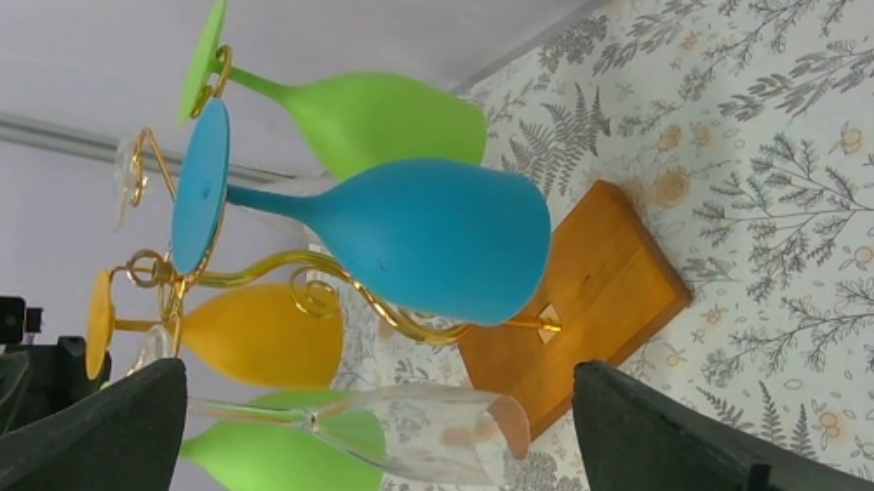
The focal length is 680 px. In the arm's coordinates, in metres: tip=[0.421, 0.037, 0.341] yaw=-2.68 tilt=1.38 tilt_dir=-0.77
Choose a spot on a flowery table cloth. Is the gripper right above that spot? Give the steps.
Flowery table cloth: pixel (749, 91)
Spot straight below the gripper: right of the picture
Error right in the picture ≈ -0.085 m
Error up in the picture ≈ 0.230 m
Picture right, in the arm's axes = (cos(yaw), sin(yaw)) = (cos(-2.68), sin(-2.68)) = (-0.895, -0.445)
Picture up, in the arm's axes = (-sin(yaw), cos(yaw)) = (0.445, -0.895)
Move = error right * picture right + error up * picture up = -0.085 * (-0.895, -0.445) + 0.230 * (0.445, -0.895) = (0.178, -0.168) m
Target = tip + move = (0.421, 0.037) + (0.178, -0.168) = (0.599, -0.131) m
Distance to move = sqrt(0.178^2 + (-0.168)^2) = 0.245 m
Lined up (within 0.02 m)? 0.245 >= 0.02, so no
